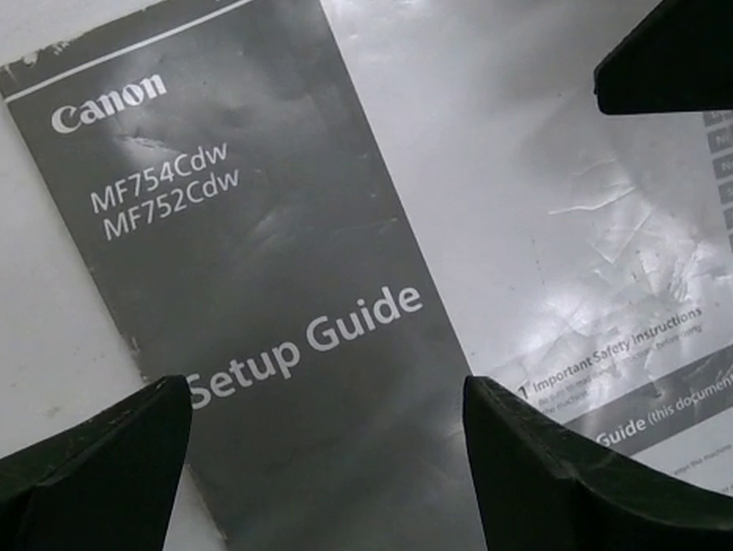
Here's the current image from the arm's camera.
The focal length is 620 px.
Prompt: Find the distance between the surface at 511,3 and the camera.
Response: about 0.192 m

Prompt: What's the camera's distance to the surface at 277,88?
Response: about 0.178 m

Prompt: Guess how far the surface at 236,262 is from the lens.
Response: about 0.175 m

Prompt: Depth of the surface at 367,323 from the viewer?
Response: about 0.182 m

